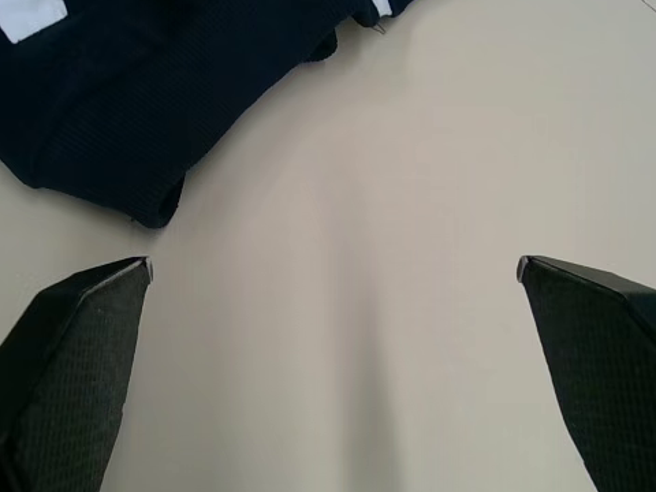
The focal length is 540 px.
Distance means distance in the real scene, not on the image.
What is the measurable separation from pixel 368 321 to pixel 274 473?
0.05 m

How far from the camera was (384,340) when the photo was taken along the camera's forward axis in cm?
17.3

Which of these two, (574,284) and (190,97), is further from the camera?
(190,97)

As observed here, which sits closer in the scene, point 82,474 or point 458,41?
point 82,474

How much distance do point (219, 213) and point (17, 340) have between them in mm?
127

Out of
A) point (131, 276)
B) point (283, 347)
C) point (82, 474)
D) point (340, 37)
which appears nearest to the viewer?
point (82, 474)

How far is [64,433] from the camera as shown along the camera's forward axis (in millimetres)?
64

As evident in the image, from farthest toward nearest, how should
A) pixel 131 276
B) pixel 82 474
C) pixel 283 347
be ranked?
pixel 283 347, pixel 131 276, pixel 82 474

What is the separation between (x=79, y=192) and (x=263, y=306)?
0.235 ft

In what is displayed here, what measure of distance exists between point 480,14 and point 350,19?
0.06 m

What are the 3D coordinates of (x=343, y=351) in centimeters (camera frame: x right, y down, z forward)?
(0.5, 3.3, 17.0)

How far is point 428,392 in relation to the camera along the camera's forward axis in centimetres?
16.6

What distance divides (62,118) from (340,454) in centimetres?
13.6

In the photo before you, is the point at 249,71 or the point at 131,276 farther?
the point at 249,71

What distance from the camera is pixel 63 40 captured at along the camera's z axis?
18.1 centimetres

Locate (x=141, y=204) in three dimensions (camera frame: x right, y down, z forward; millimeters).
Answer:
(-60, -13, 170)

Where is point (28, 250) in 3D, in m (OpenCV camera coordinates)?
(-0.099, 0.002, 0.172)

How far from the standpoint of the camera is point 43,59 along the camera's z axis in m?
0.18

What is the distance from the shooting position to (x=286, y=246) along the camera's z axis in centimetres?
18.5

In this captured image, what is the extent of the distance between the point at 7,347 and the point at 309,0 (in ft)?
0.54

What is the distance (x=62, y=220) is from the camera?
179 millimetres

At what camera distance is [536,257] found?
10.2 centimetres

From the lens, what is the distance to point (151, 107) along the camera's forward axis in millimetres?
171
